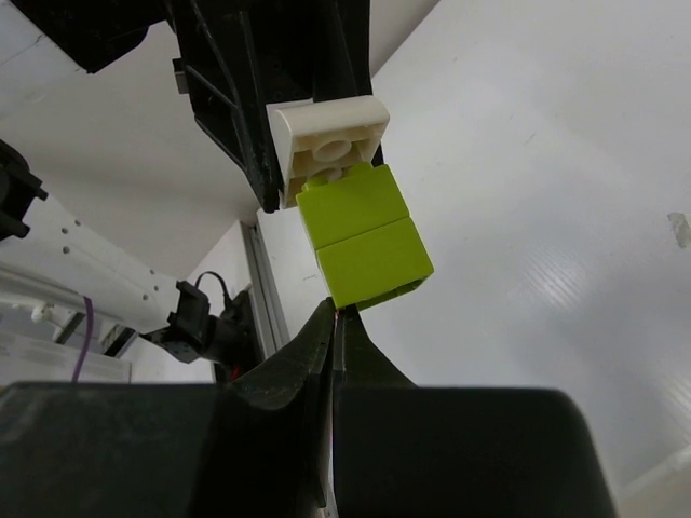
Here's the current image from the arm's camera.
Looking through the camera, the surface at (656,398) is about 274 mm away.
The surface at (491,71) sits 524 mm from the camera.
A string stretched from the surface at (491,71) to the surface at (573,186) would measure 221 mm.
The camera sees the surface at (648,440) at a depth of 268 mm.
